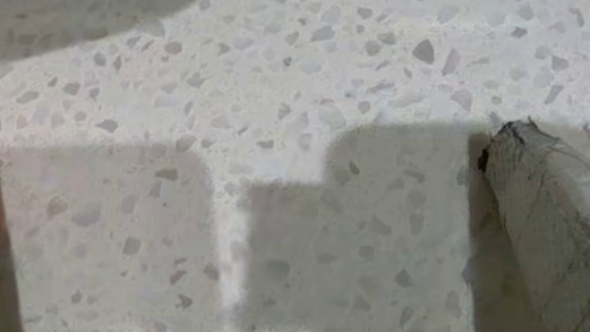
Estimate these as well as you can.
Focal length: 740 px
- Need the closer of the point at (190, 306) and the point at (178, 22) to the camera. Tell me briefly.
- It looks like the point at (190, 306) is nearer.
- Checking: how far is the point at (496, 210) from my camera right now, in centimetres? Tell me briefly.
- Looks like 13.4 centimetres.
- Give me the range from the camera to the point at (554, 170). In centimetres, please. Tell me briefly.
- About 11.1 centimetres from the camera.
- Guess how far the point at (407, 167) is from the lens. In centimetres, please. Tell me briefly.
- It's roughly 13.5 centimetres from the lens.
- So how far away from us is the point at (92, 185) in this picture, in centimetres? Tell me briefly.
- Roughly 13.1 centimetres from the viewpoint.
